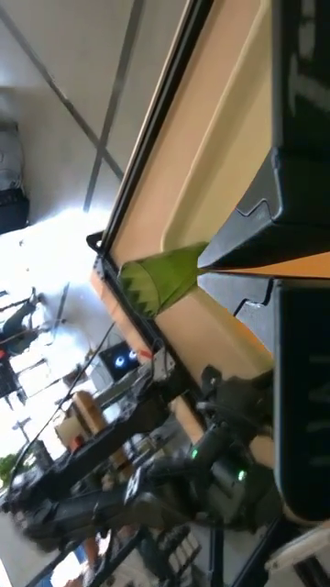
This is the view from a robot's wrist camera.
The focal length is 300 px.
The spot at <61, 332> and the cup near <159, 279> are 425 centimetres apart.
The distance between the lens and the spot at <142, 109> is 177 centimetres.
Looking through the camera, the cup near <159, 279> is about 42 centimetres away.
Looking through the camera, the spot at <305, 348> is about 4 centimetres away.
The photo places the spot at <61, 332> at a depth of 436 centimetres.
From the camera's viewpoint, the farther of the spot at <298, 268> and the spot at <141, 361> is the spot at <141, 361>.
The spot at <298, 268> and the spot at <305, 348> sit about 40 centimetres from each other.
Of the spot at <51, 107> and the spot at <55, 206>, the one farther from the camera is the spot at <55, 206>.
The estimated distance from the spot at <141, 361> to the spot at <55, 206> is 275 centimetres.
